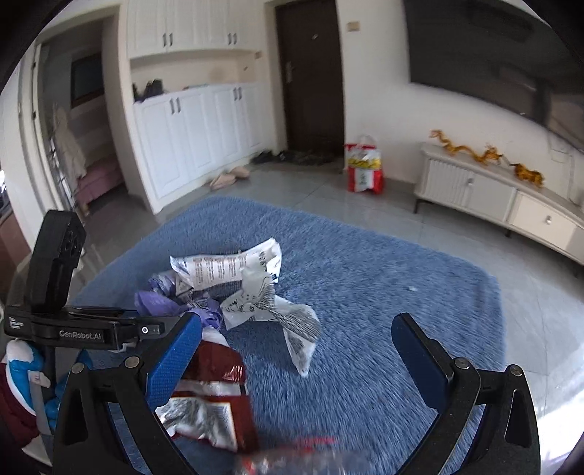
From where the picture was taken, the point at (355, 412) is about 0.144 meters away.
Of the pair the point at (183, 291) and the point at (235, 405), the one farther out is the point at (183, 291).
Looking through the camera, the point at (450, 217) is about 1.206 meters away.
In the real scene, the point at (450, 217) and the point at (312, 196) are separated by 0.957 meters, point to point.
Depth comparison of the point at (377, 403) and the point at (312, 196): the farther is the point at (312, 196).
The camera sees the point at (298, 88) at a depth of 2.047 meters.
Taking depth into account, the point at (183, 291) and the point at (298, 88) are 2.577 meters apart.
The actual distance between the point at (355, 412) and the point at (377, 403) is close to 0.020 meters.
